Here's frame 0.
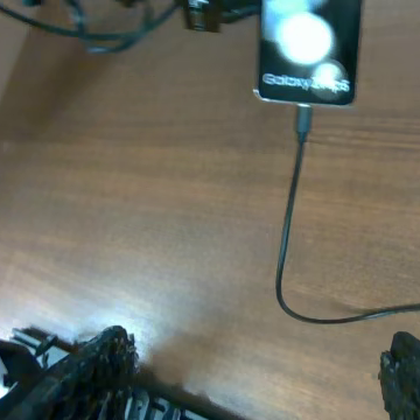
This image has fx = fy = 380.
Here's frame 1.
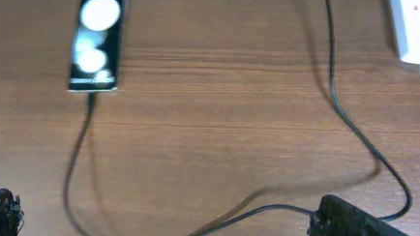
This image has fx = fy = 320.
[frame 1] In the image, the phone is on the left.
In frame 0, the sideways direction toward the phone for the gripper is right.
